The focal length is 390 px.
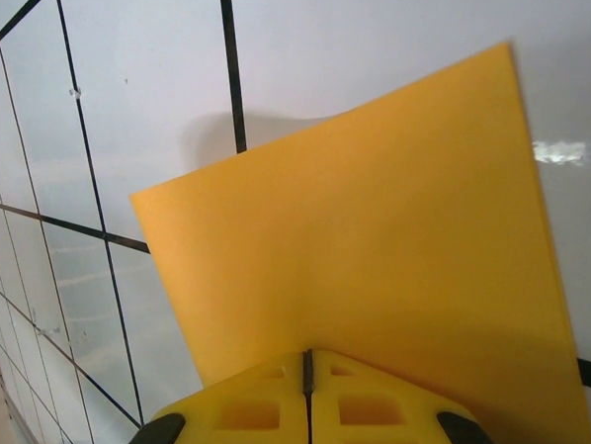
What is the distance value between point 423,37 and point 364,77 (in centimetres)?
1.2

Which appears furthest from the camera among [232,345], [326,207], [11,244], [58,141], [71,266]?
[11,244]

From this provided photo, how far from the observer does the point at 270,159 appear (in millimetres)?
85

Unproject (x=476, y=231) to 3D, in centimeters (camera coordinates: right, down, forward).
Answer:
(2.8, 0.2, 6.0)

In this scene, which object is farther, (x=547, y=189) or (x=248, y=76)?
(x=248, y=76)

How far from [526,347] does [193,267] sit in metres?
0.079

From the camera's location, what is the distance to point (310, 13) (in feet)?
0.241

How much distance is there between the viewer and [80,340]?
0.770 ft

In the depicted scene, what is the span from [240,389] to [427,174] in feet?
0.166

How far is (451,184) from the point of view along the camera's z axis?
62 mm

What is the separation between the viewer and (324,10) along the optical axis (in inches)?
2.81

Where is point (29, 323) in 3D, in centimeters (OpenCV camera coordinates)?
(-23.2, 8.9, 33.9)

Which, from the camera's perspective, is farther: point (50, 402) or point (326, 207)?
point (50, 402)

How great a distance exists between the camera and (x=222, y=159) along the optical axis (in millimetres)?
101

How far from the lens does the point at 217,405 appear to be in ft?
0.218

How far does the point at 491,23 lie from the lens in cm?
5.4

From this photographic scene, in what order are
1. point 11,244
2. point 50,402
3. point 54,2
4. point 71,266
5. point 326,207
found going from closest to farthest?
point 326,207
point 54,2
point 71,266
point 11,244
point 50,402

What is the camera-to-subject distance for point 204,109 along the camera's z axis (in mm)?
102

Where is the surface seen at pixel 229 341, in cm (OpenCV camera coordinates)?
(-1.8, 3.3, 10.6)

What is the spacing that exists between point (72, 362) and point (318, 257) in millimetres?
255

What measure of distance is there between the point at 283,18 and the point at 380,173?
3.8cm

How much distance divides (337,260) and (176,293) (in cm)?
5.7

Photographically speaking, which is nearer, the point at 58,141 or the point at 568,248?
the point at 568,248
